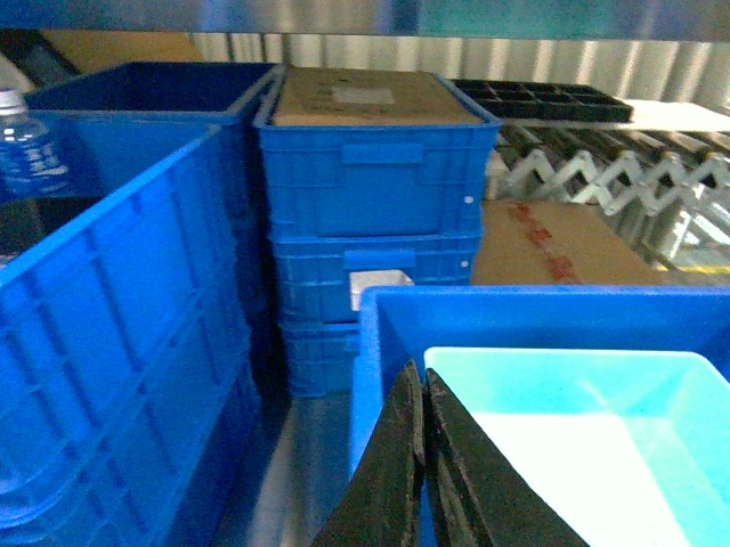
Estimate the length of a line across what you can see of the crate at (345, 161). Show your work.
Physical size ≈ 29.6 cm
Edge pixels: (265, 166), (488, 153)
Apparent size = √((488 − 265)² + (166 − 153)²) = 223 px
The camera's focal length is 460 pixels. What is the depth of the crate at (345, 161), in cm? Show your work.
Distance = focal length × physical size ÷ apparent size = 460 × 29.6 ÷ 223 = 61.1 cm
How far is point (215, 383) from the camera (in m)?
0.603
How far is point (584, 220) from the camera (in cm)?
104.2
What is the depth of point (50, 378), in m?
0.312
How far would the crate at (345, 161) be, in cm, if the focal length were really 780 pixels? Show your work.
Distance = focal length × physical size ÷ apparent size = 780 × 29.6 ÷ 223 = 103.5 cm
